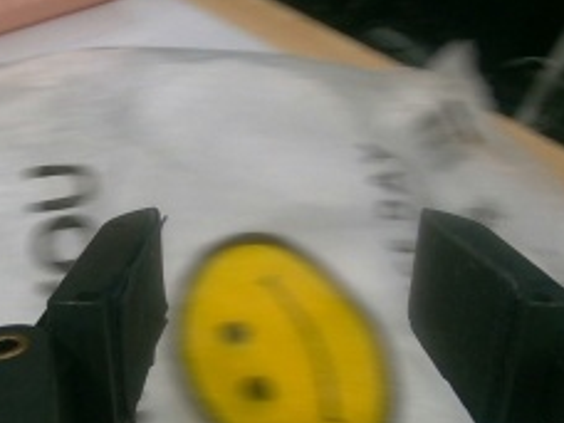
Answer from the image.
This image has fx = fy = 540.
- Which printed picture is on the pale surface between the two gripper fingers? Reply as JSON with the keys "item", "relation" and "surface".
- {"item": "yellow smiley face", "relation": "on", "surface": "white bag"}
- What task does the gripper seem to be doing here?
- Reaching to grasp a bag
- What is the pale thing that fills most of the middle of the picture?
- It looks like a white plastic bag with printing on it.
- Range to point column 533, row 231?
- approximately 31.9 cm
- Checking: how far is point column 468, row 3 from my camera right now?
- approximately 174.7 cm
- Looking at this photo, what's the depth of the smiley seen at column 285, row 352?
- approximately 23.2 cm
